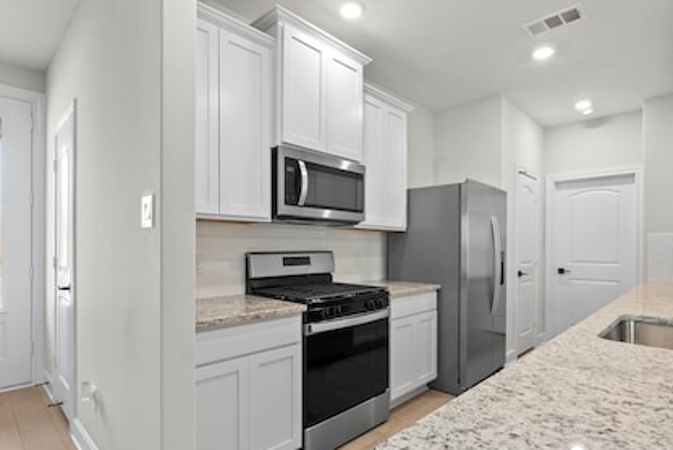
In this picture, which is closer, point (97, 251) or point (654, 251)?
point (97, 251)

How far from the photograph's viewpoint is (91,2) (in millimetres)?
2252

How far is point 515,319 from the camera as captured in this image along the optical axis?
3.96 metres

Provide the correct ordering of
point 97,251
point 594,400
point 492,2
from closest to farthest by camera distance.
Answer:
point 594,400 < point 97,251 < point 492,2

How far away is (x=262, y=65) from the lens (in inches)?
91.7

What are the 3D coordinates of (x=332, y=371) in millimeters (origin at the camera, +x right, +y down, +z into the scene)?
(-21, 816, 2153)

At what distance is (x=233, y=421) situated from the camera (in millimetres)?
1735

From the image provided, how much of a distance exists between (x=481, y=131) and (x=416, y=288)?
6.30ft

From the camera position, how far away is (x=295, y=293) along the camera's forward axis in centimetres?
231

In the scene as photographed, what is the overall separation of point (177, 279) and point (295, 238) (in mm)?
1482

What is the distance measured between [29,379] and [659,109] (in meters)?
5.95

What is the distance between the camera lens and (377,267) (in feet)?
11.6

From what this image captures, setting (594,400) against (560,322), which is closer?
(594,400)

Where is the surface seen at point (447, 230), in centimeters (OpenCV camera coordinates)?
(88, 6, 317)

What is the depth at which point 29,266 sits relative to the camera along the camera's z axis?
3255mm

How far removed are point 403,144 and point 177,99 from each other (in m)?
2.28

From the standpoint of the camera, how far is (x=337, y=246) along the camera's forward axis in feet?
10.4

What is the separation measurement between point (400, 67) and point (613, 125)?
2.65 meters

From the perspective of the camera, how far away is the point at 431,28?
278cm

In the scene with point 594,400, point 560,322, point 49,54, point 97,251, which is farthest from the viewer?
point 560,322

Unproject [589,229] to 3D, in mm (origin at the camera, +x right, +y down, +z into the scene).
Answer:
(2827, 67, 4420)

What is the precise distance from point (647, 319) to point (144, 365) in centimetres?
199

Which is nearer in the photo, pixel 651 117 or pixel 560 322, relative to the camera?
pixel 651 117
